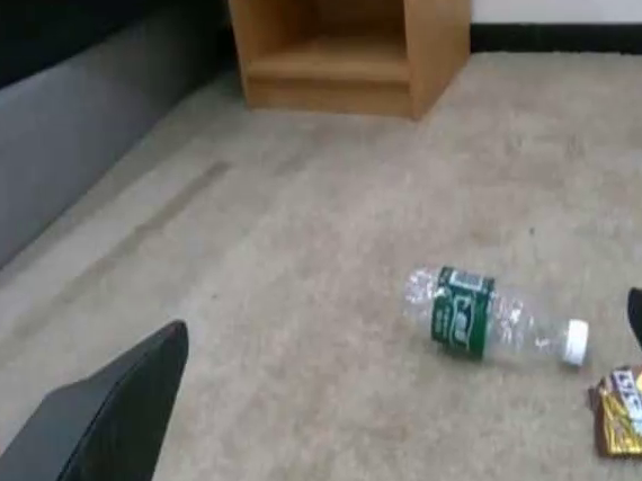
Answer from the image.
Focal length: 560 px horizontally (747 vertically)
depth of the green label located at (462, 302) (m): 0.535
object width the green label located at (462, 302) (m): 0.054
